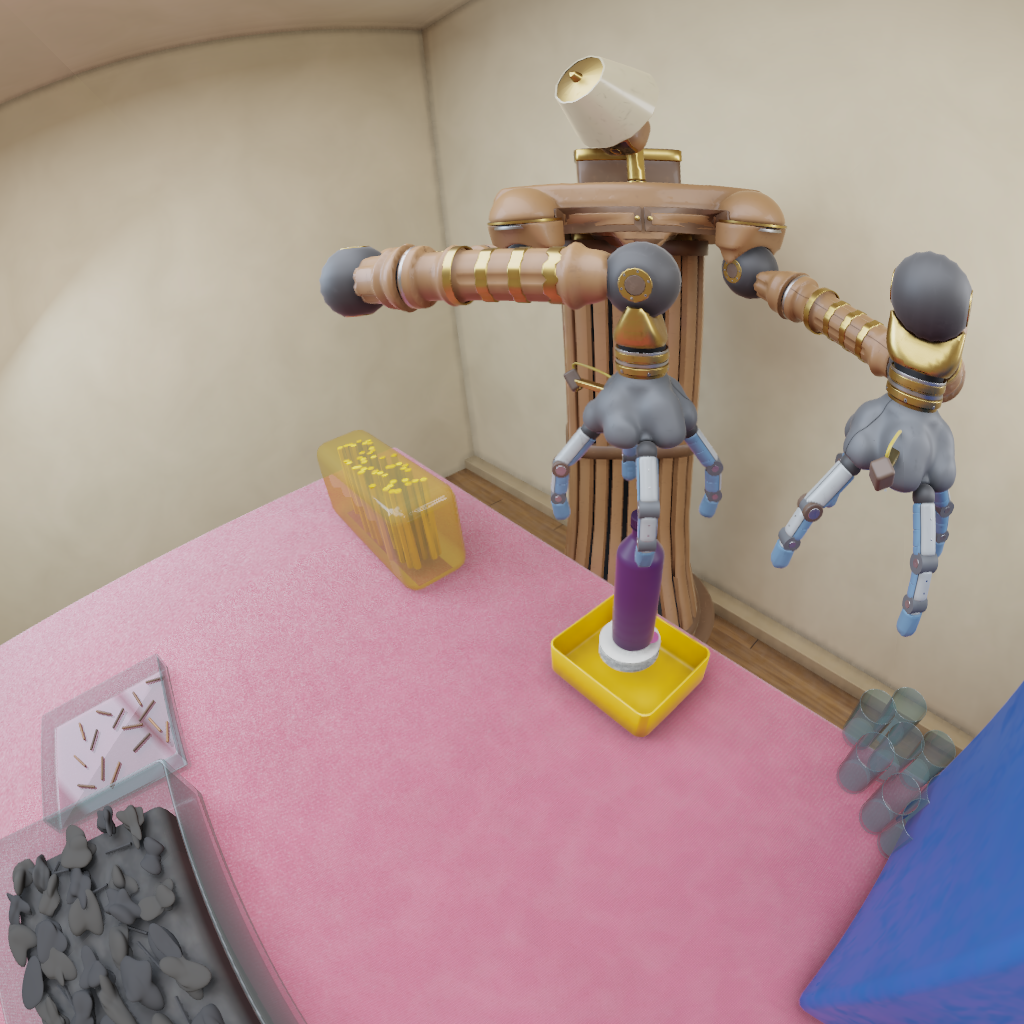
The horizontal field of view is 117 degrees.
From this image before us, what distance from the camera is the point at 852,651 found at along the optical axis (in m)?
1.458

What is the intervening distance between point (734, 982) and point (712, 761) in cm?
34.9

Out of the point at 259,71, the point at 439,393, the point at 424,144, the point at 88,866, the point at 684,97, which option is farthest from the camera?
the point at 439,393

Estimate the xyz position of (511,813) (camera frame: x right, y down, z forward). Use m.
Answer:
(-0.001, 0.438, 0.636)

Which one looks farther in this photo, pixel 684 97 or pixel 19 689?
pixel 684 97

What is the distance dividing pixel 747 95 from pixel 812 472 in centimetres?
115.8

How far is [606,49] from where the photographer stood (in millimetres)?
1145

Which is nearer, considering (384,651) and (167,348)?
(384,651)

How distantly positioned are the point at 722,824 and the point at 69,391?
248.7 cm

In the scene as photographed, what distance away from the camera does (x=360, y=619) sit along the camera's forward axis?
3.276 ft

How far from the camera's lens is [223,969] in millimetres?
365

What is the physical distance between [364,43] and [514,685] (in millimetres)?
2682

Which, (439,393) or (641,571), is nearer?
(641,571)

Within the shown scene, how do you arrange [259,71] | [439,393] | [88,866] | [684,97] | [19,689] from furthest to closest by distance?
1. [439,393]
2. [259,71]
3. [684,97]
4. [19,689]
5. [88,866]

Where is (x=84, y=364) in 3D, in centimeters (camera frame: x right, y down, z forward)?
(-175.2, -60.4, 145.7)

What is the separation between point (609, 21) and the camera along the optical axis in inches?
41.98

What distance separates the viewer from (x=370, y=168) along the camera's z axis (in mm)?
1896

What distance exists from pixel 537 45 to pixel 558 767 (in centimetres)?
224.5

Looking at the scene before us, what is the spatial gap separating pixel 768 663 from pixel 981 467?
40.63 inches

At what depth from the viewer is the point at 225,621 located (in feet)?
3.317

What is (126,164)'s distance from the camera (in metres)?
1.215

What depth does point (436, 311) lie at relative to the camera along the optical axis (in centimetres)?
246.9

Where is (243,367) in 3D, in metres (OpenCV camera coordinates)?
(-1.201, -0.646, 1.951)
